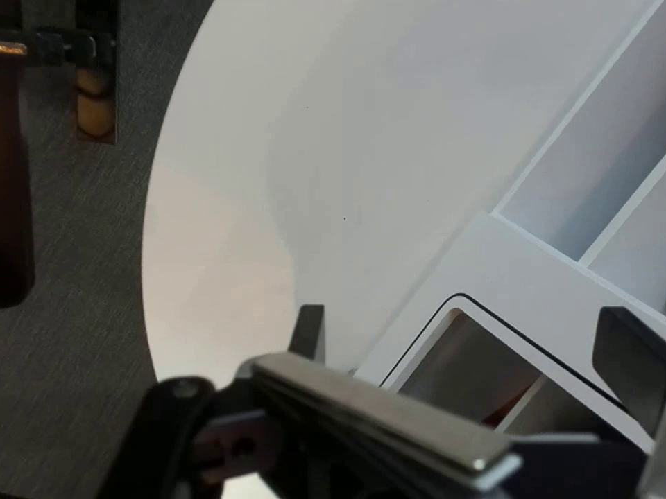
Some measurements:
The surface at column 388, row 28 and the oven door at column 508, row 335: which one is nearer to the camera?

the oven door at column 508, row 335

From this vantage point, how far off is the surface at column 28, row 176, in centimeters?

37.6 cm

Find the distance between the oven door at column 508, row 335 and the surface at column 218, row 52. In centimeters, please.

29.3 cm

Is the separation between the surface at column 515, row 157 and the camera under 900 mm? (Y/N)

Y

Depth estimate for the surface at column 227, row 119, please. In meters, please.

0.411 m

